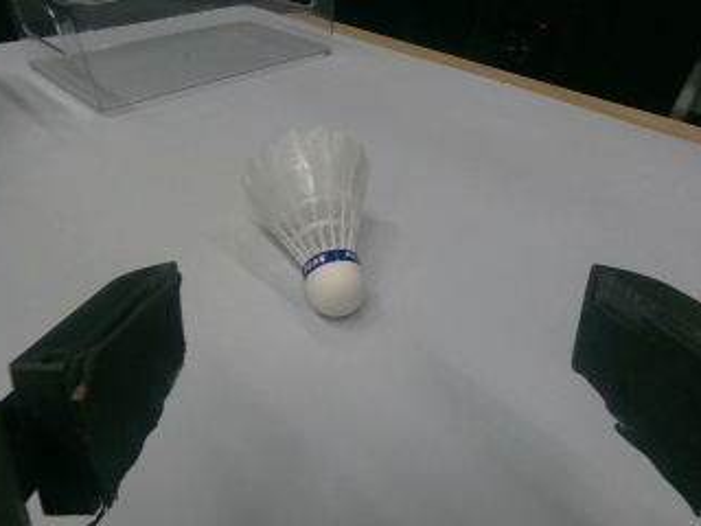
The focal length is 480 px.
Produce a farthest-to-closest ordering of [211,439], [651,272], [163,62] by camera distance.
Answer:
[163,62], [651,272], [211,439]

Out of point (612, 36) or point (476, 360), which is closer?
point (476, 360)

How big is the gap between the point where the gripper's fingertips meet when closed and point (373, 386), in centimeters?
8.2

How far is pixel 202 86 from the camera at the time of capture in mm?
406

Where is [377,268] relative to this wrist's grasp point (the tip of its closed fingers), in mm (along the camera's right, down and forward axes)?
(9, -4, 125)

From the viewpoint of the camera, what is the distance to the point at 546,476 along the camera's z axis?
161 millimetres

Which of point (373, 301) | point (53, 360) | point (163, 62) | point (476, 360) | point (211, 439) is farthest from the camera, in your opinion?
point (163, 62)

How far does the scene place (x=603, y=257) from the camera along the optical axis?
0.26m

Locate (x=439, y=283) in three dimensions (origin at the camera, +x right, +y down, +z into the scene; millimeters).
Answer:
(42, 10, 232)

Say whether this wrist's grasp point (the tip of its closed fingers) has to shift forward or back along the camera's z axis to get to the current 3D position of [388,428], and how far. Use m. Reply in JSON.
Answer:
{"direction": "forward", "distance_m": 0.058}

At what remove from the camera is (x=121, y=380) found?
68 millimetres

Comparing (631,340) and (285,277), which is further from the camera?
(285,277)

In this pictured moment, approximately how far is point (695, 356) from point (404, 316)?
0.490ft

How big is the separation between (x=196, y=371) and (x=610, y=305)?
5.86 inches

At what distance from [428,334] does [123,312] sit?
0.504 feet

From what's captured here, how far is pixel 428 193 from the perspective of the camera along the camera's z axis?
0.29m

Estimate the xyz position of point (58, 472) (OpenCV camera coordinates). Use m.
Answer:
(-0.040, 0.028, 0.062)

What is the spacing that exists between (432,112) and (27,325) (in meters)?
0.32

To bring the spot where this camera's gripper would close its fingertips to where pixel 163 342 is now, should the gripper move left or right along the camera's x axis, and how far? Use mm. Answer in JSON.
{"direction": "left", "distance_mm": 35}

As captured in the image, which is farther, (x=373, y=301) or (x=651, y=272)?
(x=651, y=272)

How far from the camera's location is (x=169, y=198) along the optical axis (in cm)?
27.3

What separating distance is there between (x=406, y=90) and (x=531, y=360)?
29.5 cm

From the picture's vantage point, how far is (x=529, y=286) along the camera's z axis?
234 mm

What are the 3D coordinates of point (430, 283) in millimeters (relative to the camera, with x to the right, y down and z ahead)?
(38, 10, 231)

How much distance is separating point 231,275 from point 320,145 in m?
0.07

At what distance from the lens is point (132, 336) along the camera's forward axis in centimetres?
7.0

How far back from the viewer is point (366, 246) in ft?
0.82
